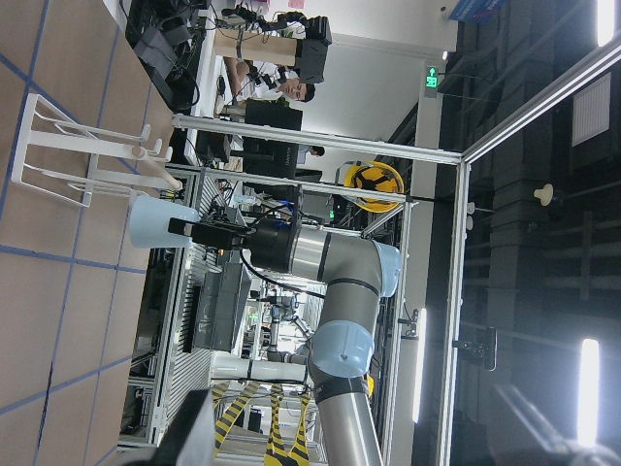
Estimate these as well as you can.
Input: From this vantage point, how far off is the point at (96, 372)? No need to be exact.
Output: 1.0 metres
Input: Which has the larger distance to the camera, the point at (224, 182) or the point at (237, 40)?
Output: the point at (224, 182)
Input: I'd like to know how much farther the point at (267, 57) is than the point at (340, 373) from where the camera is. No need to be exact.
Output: 1.5 metres
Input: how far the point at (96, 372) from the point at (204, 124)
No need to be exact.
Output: 0.7 metres
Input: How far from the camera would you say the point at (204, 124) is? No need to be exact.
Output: 1.3 metres
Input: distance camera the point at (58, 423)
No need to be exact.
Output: 0.9 metres
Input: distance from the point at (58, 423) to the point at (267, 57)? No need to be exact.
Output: 1.8 metres
